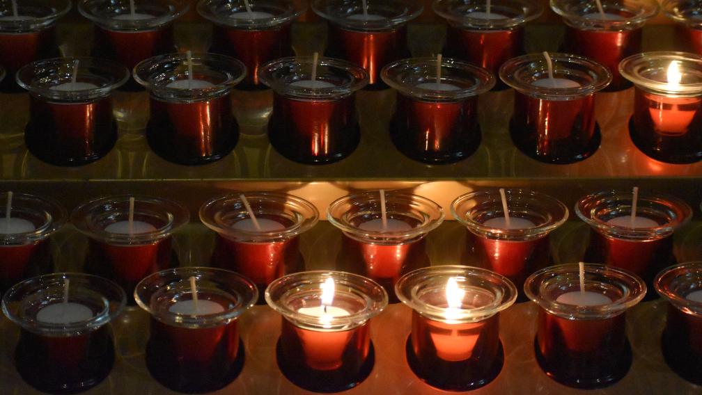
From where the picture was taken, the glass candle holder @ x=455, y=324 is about 42.9 inches away.
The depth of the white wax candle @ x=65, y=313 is 43.4 inches.
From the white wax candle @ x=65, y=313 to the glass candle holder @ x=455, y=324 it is 10.1 inches.
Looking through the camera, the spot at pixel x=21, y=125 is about 47.0 inches away.
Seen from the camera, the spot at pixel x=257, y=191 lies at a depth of 46.7 inches.
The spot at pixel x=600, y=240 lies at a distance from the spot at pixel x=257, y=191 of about 9.6 inches.
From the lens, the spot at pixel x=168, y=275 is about 44.5 inches away.
